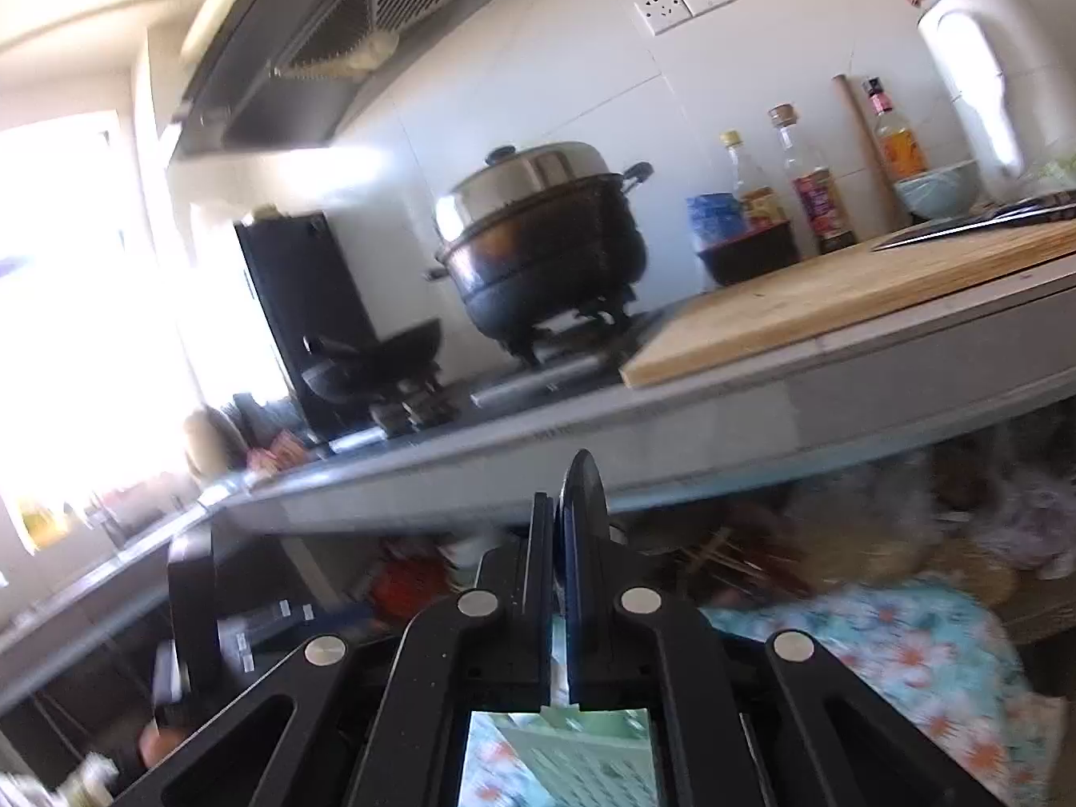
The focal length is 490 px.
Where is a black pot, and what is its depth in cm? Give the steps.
Pixel: (561, 249)
Opposite edges: (529, 196), (580, 309)
Span in pixels = sqrt((580 - 529)**2 + (309 - 196)**2) = 124 px
Physical span ~ 15.1 cm
Distance = focal length * physical span / span in pixels = 490 * 15.1 / 124 = 59.7 cm
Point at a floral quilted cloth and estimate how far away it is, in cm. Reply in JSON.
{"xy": [926, 647], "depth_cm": 28.5}
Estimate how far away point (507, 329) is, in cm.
62.4
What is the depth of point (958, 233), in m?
0.329
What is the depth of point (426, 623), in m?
0.072
